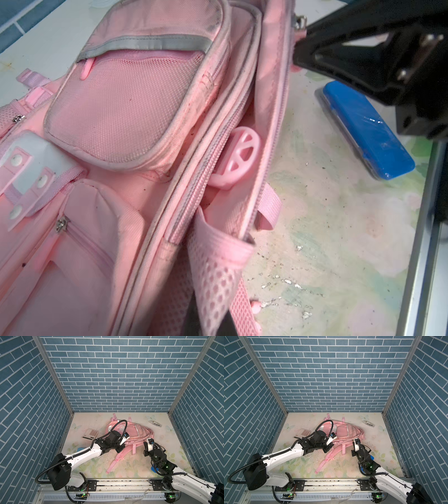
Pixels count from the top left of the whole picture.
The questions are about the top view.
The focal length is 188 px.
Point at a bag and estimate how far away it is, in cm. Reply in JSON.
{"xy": [130, 115], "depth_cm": 14.3}
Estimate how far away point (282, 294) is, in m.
0.216
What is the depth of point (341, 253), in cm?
23.0
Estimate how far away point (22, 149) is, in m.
0.205
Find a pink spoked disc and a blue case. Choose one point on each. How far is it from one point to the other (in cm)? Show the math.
Pink spoked disc: at (238, 157), depth ≈ 9.5 cm
Blue case: at (367, 130), depth ≈ 26.5 cm
Gap across the image ≈ 21.9 cm
Depth gap = 26.5 − 9.5 = 17.0 cm
Distance = √(gap across the image² + depth gap²) = √(21.9² + 17.0²) = 27.7 cm
